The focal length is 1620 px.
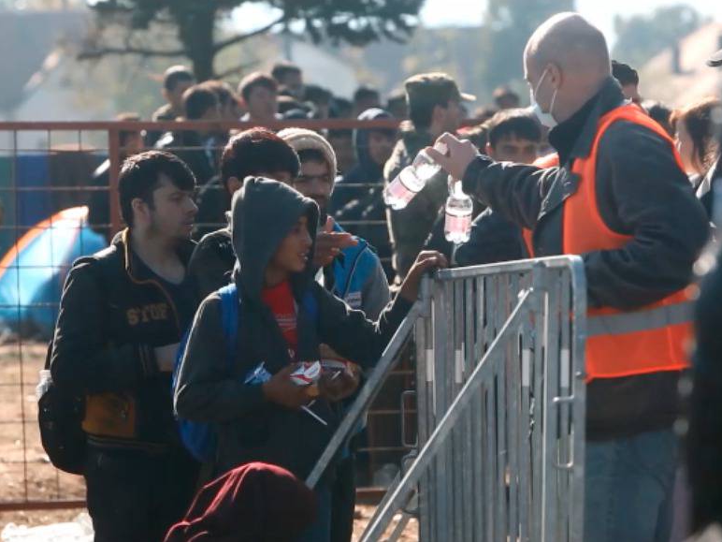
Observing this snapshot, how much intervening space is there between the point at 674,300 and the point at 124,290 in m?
1.84

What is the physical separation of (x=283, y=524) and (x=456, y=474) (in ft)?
2.56

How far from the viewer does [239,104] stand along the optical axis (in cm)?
1219

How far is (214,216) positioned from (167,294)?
2.50 metres

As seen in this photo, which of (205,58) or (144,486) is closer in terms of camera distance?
(144,486)

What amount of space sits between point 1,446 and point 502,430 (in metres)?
6.51

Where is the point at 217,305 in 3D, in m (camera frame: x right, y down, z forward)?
(-0.43, 0.10, 4.88)

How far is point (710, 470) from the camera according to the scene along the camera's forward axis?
2.93 metres

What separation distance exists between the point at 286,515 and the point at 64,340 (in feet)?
4.36

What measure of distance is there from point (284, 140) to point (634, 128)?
148 centimetres

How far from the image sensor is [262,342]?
4882 mm

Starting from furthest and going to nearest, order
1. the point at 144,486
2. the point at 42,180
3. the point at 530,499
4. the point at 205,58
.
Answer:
the point at 205,58 > the point at 42,180 > the point at 144,486 > the point at 530,499

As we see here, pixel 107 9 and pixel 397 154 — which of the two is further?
pixel 107 9

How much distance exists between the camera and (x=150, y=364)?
5.33 meters

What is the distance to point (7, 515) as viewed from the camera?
27.5ft

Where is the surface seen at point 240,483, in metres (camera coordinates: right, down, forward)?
(-0.32, 0.57, 4.33)

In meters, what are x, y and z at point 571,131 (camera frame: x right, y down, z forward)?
(0.62, -0.41, 4.80)

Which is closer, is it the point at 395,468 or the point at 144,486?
the point at 144,486

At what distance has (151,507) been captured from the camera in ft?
17.7

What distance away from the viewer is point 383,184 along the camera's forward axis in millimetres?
8246

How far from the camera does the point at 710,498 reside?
2.96m

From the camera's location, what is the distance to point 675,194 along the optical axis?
4511 mm

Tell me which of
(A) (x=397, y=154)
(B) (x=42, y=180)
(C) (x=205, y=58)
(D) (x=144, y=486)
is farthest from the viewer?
(C) (x=205, y=58)
